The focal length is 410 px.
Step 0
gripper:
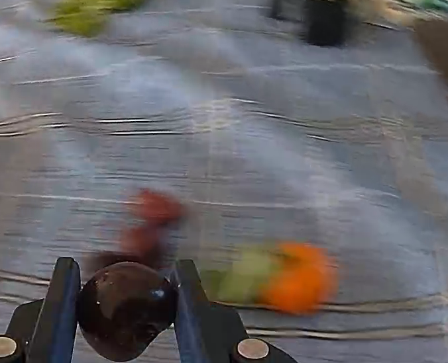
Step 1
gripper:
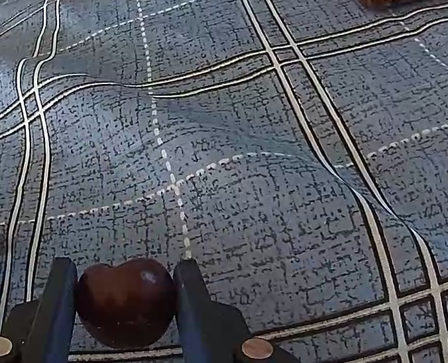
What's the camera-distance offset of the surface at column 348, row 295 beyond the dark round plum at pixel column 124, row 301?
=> 2.5 centimetres
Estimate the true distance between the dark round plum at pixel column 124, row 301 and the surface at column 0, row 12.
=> 35.9 centimetres
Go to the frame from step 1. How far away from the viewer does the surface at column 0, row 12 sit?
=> 33.3 centimetres
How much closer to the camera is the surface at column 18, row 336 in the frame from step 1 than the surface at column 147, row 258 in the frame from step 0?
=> 14.0 centimetres
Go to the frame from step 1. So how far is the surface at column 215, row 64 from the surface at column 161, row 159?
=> 7.6 centimetres
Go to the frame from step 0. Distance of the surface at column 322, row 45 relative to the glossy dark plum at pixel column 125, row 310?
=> 33.6 centimetres
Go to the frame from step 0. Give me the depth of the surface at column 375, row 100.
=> 31.3 centimetres
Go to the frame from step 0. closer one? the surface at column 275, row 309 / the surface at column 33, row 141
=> the surface at column 275, row 309
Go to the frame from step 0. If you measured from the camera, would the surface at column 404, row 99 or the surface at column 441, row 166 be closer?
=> the surface at column 441, row 166
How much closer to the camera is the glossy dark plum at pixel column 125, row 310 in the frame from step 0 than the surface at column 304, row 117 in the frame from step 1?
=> 8.0 centimetres
